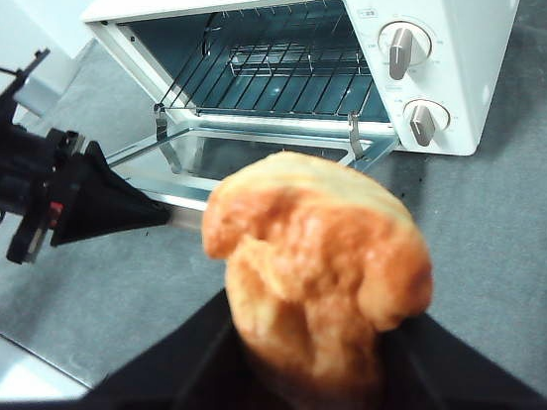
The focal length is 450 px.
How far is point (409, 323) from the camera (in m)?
0.087
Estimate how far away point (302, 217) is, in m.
0.081
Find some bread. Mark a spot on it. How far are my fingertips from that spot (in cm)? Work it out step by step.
Where the fingertips would meet: at (310, 278), depth ≈ 12.3 cm
Bread: at (329, 265), depth ≈ 7.9 cm
Ahead = object depth - fingertip depth = 7.9 - 12.3 = -4.4 cm
Right of the fingertips ≈ 0.3 cm
Down from the fingertips ≈ -1.3 cm
Straight-line distance = √(ahead² + right² + down²) = √((-4.4)² + 0.3² + (-1.3)²) = 4.6 cm
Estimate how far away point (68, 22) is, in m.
1.272
